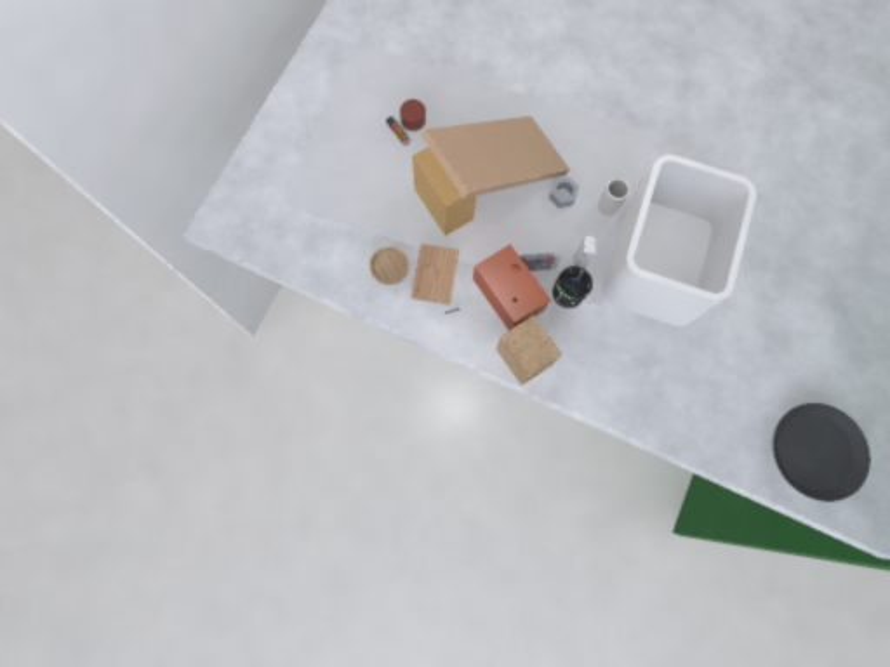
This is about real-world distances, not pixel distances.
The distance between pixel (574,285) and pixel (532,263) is 72 mm.
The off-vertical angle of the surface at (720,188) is 0 degrees.
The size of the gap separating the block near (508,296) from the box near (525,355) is 8 mm.
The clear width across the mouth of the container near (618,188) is 29 mm.
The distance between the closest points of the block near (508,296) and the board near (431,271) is 26 mm.
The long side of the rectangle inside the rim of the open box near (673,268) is 164 mm.
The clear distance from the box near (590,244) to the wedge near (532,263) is 26 mm.
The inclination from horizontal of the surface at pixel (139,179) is 90 degrees.
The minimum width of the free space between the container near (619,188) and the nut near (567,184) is 35 mm.
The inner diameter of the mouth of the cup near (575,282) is 46 mm.
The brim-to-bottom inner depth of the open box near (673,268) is 115 mm.
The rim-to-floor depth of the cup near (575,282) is 38 mm.
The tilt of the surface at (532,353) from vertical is 90 degrees.
